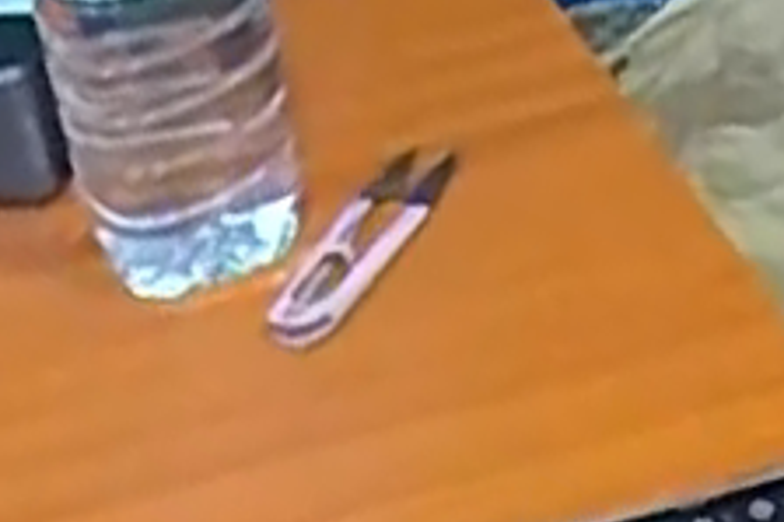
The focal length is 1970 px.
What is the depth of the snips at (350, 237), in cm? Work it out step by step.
Endpoints: (443, 151), (284, 345)
Actual size ≈ 7.6 cm
Size in the image = sqrt((443 - 284)^2 + (345 - 151)^2) = 251 px
Distance = focal length * actual size / size in the image = 1970 * 7.6 / 251 = 59.6 cm
